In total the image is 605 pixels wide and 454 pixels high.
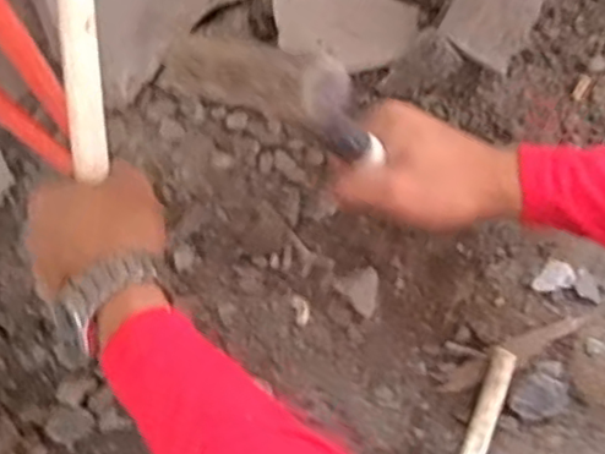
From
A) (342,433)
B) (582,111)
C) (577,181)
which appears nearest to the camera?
(577,181)

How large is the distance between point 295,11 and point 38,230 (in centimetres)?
45.1

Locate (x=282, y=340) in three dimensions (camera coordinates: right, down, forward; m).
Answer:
(-0.020, 0.109, 0.756)

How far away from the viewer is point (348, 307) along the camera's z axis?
0.775 metres

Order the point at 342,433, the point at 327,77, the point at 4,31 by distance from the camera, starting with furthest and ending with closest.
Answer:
the point at 342,433 → the point at 4,31 → the point at 327,77

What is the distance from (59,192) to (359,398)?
41.7 centimetres

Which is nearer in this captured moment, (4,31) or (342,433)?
(4,31)

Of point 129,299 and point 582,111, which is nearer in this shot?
point 129,299

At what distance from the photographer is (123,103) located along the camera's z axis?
78.3 centimetres

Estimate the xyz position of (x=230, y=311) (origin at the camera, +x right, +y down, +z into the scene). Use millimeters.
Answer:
(-70, 82, 761)

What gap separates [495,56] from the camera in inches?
32.33

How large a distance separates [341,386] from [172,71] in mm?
360

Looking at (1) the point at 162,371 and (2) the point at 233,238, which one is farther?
(2) the point at 233,238

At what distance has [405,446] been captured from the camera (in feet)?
2.474

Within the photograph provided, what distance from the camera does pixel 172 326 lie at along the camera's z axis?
15.26 inches

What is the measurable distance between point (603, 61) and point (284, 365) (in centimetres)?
48.0

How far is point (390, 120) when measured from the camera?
0.456 meters

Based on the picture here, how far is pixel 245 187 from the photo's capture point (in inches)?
31.32

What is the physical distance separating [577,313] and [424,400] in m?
0.175

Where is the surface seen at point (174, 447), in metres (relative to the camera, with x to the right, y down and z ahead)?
(-0.060, 0.102, 0.364)

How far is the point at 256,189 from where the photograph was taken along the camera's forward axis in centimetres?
79.5

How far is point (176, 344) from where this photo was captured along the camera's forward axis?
381 mm

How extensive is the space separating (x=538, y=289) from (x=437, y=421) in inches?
6.50
